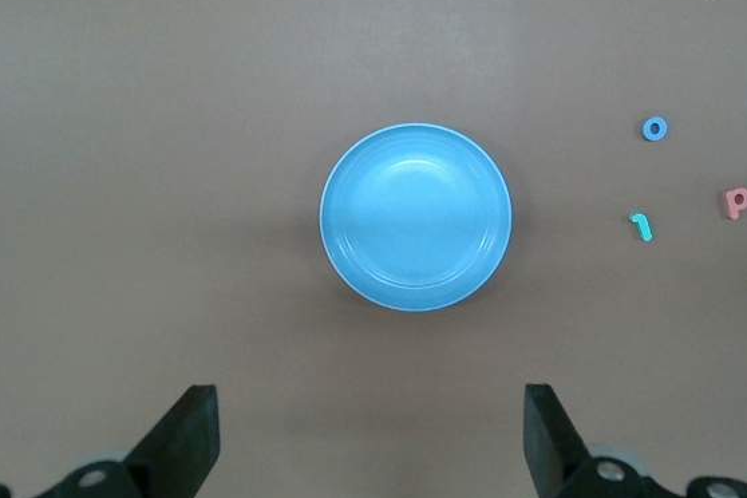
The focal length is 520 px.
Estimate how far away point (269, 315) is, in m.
0.577
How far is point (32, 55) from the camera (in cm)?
53.3
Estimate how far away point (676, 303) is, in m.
0.574
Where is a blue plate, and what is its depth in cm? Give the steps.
Position in the image: (415, 214)
Endpoints: (320, 217), (510, 217)
Apparent size = 510 - 320 = 190 px
Actual size: about 19.6 cm
Distance = focal length * actual size / apparent size = 520 * 19.6 / 190 = 53.6 cm
